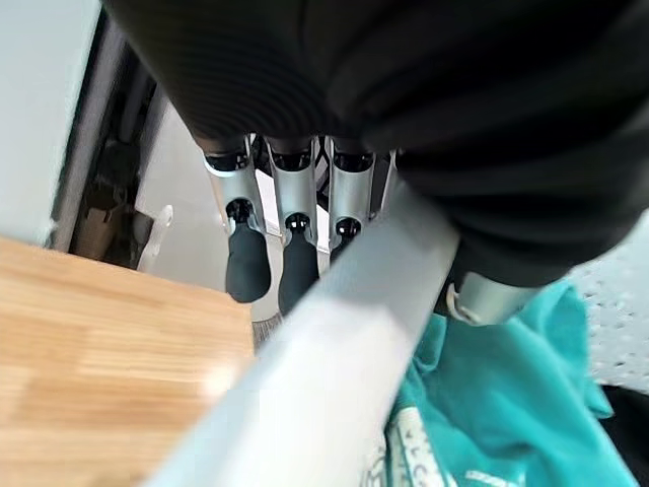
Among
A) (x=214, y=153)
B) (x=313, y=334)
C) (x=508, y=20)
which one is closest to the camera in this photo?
(x=508, y=20)

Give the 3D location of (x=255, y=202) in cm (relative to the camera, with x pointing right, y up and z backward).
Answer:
(-3.2, 2.5, -13.4)

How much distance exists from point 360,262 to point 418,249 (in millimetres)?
14

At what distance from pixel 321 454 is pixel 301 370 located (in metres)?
0.014

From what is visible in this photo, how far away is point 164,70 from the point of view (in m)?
0.067

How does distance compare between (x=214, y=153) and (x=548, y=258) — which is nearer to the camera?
(x=548, y=258)

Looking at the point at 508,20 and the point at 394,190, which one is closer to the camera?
the point at 508,20

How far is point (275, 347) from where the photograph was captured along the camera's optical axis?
62 mm

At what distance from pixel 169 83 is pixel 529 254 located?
86mm

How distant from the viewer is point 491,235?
6.8 cm

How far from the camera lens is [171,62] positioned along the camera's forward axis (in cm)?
6.4

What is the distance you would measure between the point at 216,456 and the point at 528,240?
0.228 feet

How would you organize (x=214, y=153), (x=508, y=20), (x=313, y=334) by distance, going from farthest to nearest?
(x=214, y=153), (x=313, y=334), (x=508, y=20)

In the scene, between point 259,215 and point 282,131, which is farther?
point 259,215

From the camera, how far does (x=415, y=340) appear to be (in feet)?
0.229

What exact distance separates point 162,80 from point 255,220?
0.066 meters

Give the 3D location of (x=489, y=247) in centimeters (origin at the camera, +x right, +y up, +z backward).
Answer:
(3.5, 0.3, -7.0)

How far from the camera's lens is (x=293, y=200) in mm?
140

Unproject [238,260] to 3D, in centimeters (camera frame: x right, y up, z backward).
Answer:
(-3.7, 0.1, -12.5)

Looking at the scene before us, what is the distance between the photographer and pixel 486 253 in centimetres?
7.2

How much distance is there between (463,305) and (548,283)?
2.3 centimetres

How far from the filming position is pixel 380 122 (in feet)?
0.199

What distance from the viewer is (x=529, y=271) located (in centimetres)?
7.0
